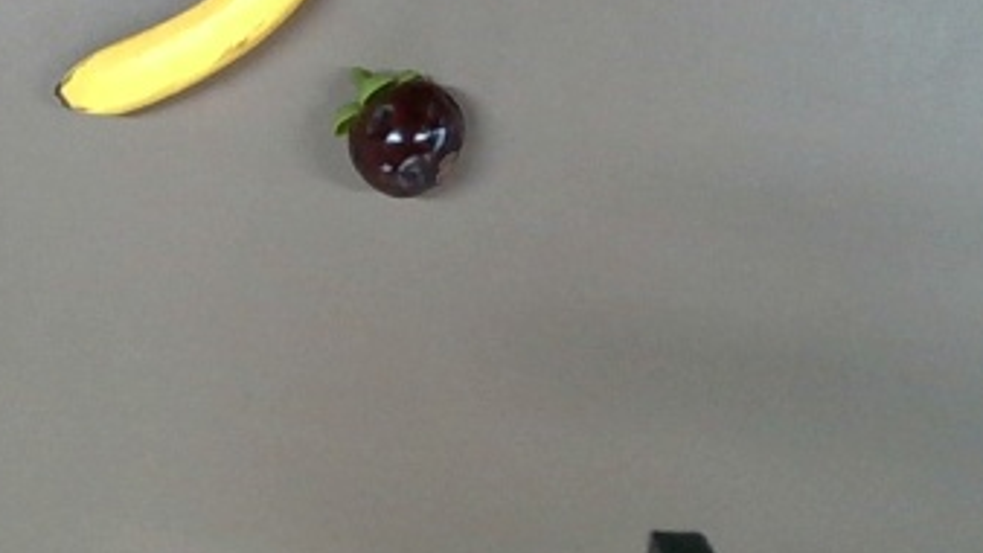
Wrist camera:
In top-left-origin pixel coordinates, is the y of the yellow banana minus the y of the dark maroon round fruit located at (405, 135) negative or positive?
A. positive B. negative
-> B
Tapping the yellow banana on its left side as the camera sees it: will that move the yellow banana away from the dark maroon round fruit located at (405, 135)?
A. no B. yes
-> A
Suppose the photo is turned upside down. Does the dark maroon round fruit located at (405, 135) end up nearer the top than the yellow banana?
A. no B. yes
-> B
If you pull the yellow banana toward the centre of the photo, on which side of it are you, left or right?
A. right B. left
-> A
